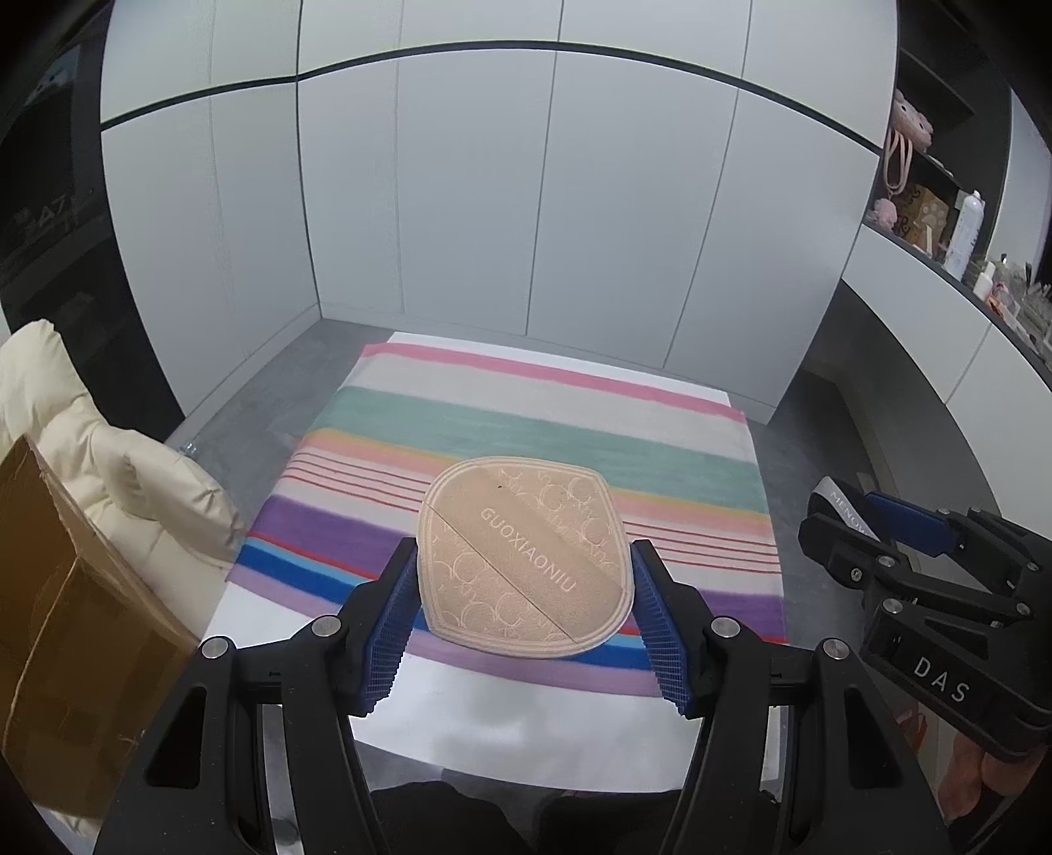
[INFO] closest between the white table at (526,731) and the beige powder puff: the beige powder puff
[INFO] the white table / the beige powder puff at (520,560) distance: 24.2 centimeters
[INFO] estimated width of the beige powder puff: 6.0 centimeters
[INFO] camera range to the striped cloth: 49.5 centimeters
